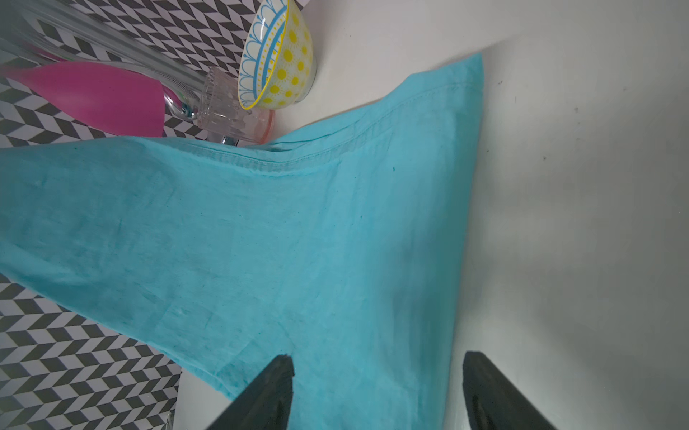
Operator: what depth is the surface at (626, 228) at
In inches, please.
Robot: about 3.8 inches
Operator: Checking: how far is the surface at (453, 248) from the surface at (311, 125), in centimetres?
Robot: about 18.9 centimetres
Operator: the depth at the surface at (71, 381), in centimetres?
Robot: about 44.6 centimetres
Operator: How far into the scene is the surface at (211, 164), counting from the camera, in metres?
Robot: about 0.281 metres
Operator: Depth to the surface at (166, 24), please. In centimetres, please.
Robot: about 41.9 centimetres
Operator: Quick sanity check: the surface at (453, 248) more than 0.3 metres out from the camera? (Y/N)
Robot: N
